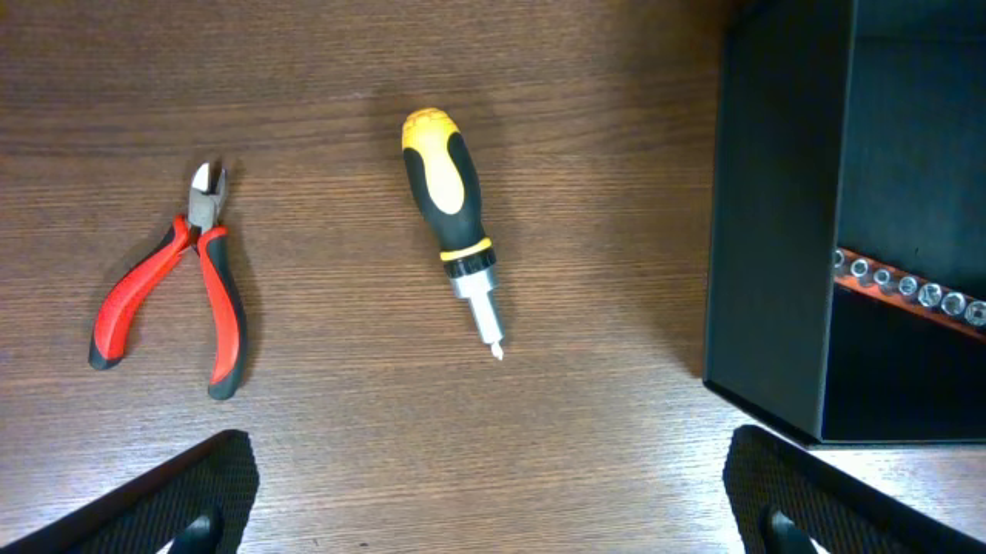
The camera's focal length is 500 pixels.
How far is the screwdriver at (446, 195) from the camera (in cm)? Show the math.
Actual span: about 11.0 cm
Endpoints: (425, 108), (484, 342)
Span in the image = sqrt((484 - 425)^2 + (342 - 108)^2) = 241 px
Depth = focal length * actual span / span in the image = 500 * 11.0 / 241 = 22.8 cm
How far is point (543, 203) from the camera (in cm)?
24.8
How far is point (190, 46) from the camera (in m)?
0.235
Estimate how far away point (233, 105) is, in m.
0.237
